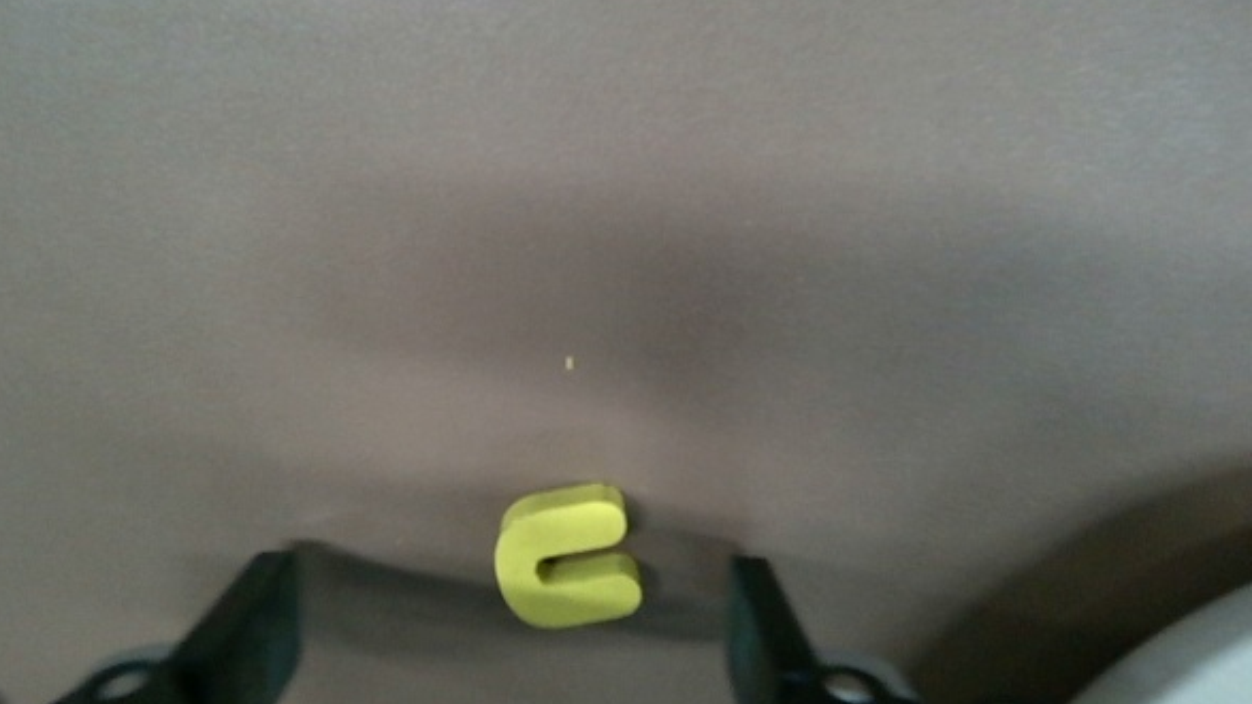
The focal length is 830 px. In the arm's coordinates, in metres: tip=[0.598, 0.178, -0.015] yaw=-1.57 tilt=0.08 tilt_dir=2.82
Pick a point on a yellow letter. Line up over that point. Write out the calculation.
Yellow letter: at (566, 521)
Spot straight below the gripper: (520, 585)
Offset right in the image ≈ 0.010 m
Offset up in the image ≈ 0.023 m
Image right, in the arm's axes = (cos(yaw), sin(yaw)) = (cos(-1.57), sin(-1.57)) = (0.001, -1.000)
Image up, in the arm's axes = (-sin(yaw), cos(yaw)) = (1.000, 0.001)
Move = offset right × image right + offset up × image up = 0.010 × (0.001, -1.000) + 0.023 × (1.000, 0.001) = (0.023, -0.010) m
Goal = tip + move = (0.598, 0.178) + (0.023, -0.010) = (0.621, 0.168) m
Distance to move = √(0.023² + (-0.010)²) = 0.025 m
Already lined up (within 0.02 m)? 0.025 ≥ 0.02, so no
